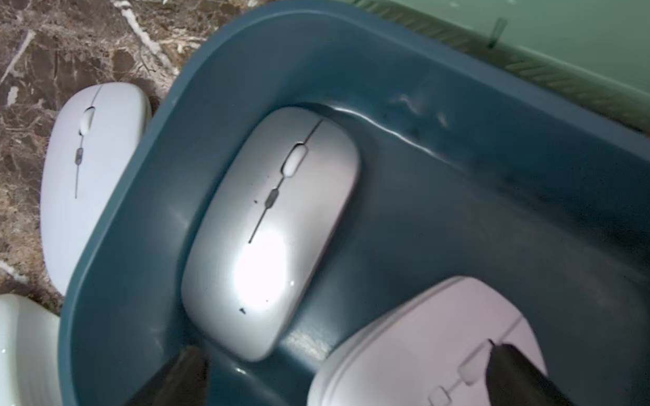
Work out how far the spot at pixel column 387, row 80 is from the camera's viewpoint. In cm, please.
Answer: 13.4 cm
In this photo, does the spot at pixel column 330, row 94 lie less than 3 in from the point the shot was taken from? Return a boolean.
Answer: False
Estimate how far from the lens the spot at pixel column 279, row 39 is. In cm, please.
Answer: 12.8 cm
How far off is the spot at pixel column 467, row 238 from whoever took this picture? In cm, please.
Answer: 16.1 cm
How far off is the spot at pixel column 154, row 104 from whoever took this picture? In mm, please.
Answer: 205 mm
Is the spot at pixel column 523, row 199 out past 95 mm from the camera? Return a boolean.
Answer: True
